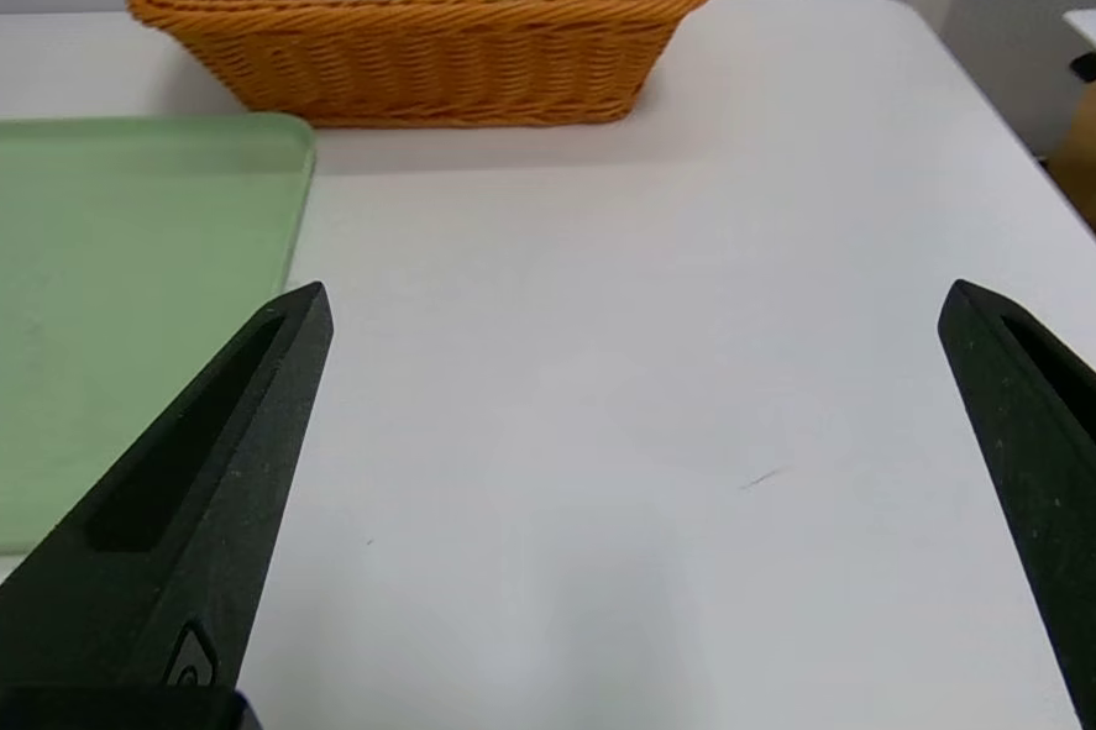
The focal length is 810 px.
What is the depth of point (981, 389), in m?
0.116
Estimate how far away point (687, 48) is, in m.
0.534
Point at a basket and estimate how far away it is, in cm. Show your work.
Position in the image: (439, 57)
Edge pixels: (130, 9), (692, 9)
Apparent size = 692 − 130 = 562 px
True size ≈ 26.3 cm
Depth = focal length × true size / apparent size = 810 × 26.3 / 562 = 37.9 cm
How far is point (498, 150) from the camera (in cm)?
45.2
